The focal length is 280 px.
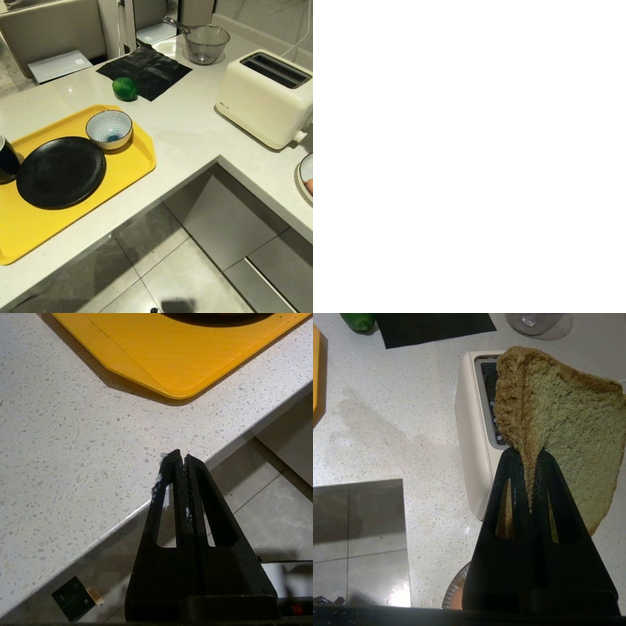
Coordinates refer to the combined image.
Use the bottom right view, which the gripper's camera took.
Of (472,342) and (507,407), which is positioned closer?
(507,407)

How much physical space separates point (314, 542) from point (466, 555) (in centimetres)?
106.5

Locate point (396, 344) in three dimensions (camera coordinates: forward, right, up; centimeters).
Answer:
(61.7, -15.2, 26.7)

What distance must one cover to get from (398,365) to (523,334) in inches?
11.90

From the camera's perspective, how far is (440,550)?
1.455ft

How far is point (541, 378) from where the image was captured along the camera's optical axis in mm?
115

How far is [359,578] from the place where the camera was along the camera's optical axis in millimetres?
1214

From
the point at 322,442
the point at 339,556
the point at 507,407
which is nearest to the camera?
the point at 507,407

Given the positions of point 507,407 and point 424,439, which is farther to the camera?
point 424,439

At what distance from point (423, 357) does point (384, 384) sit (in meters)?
0.11

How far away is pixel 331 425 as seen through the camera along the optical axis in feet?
1.73

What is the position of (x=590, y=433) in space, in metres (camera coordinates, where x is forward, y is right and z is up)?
(0.133, 0.060, 0.018)

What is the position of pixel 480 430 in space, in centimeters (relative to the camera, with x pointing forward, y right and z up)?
(33.8, 1.4, 4.6)

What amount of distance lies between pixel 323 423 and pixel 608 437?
0.51 metres

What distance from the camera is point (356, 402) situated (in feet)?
1.80

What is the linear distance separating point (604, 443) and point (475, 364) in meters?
0.27

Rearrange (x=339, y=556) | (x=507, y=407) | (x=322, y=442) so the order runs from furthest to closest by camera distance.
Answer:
1. (x=339, y=556)
2. (x=322, y=442)
3. (x=507, y=407)

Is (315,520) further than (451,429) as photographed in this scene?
Yes

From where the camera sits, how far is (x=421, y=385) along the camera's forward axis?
1.901 feet

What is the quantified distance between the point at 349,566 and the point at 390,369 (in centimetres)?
95.4

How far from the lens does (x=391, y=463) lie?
50.7 centimetres

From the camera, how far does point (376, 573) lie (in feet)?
4.02

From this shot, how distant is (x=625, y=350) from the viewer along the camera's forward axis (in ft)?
2.24
